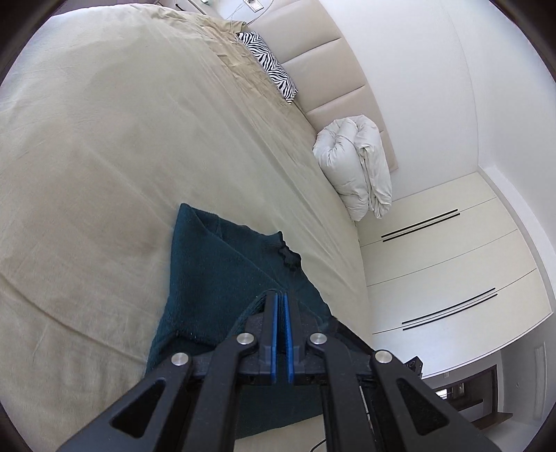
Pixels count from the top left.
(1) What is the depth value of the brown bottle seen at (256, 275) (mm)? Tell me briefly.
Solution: I don't see a brown bottle.
(2) Where in the image do you see a beige bedsheet, and how far from the camera (in mm)?
Solution: (104, 156), 161 mm
